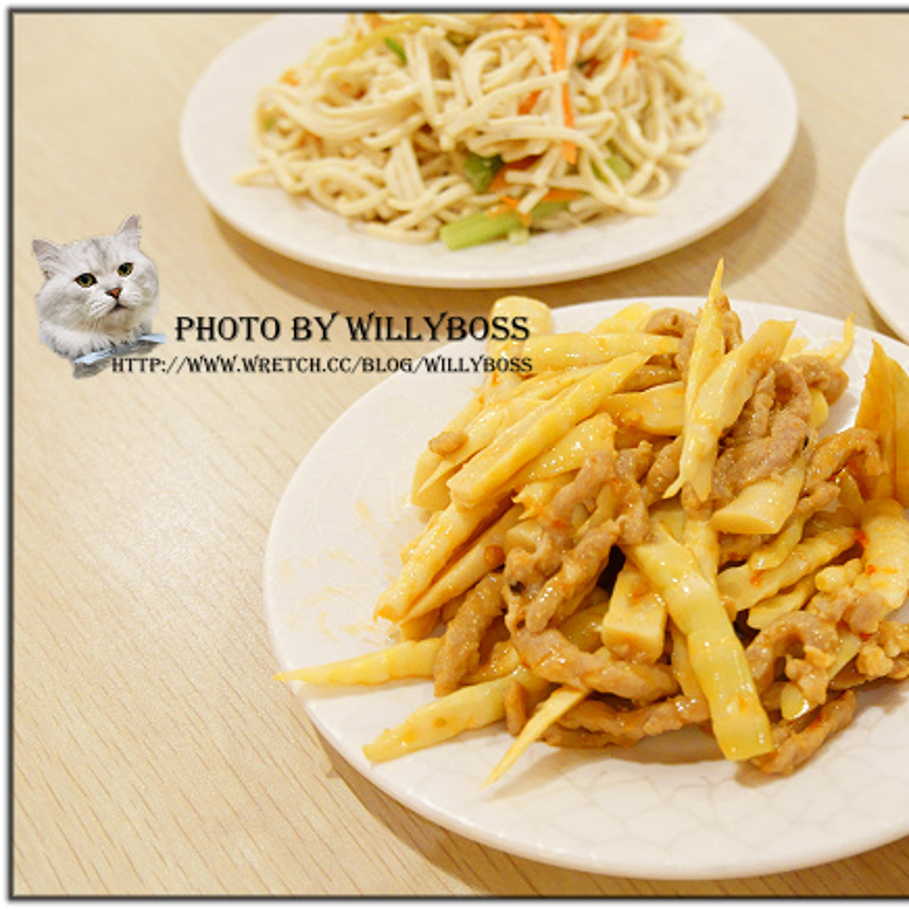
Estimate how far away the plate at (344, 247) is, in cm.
71.6
